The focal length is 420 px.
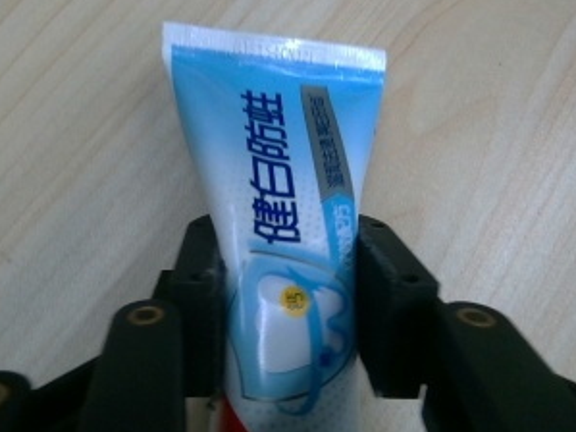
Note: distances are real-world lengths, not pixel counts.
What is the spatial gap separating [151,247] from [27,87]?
0.200 feet

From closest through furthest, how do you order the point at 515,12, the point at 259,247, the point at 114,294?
the point at 259,247, the point at 114,294, the point at 515,12

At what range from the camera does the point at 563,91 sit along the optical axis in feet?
0.430

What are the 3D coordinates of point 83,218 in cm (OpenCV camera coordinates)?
(-5.6, 0.1, 11.0)

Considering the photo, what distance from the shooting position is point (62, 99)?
11.6 cm

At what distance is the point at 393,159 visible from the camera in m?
0.122

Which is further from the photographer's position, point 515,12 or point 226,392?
point 515,12

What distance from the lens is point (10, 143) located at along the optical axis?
112 mm

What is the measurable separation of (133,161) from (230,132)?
4.4 centimetres

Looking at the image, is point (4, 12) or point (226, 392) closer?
point (226, 392)

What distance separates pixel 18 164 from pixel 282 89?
79 millimetres

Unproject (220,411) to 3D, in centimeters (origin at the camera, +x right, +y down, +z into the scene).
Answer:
(-1.3, 3.6, 7.6)

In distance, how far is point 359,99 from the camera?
0.095m

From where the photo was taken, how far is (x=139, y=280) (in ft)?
0.356

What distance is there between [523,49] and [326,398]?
0.391ft

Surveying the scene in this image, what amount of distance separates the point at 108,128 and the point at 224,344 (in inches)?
2.93

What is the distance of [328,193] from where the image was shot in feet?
0.277

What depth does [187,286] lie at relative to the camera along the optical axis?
7.0 centimetres

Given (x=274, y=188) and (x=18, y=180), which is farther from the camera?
(x=18, y=180)

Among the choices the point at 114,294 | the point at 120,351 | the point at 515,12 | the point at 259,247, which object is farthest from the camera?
the point at 515,12

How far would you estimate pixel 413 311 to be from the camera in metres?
0.073

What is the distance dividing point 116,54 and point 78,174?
38mm

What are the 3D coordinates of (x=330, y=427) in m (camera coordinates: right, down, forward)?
(0.007, 0.037, 0.074)
